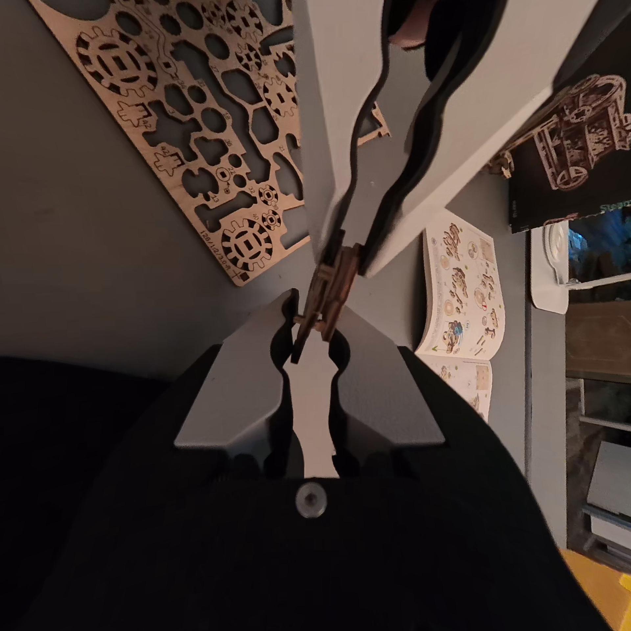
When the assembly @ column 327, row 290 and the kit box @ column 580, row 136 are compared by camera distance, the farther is the kit box.
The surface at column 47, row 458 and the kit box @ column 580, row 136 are 508 mm apart.
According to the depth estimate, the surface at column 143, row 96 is 128 mm from the camera.
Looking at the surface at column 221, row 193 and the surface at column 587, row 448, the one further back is the surface at column 587, row 448.
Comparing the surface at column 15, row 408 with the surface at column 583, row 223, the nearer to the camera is the surface at column 15, row 408.
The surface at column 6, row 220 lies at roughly 104 mm from the camera.
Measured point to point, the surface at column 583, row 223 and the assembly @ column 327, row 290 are 3965 mm apart.
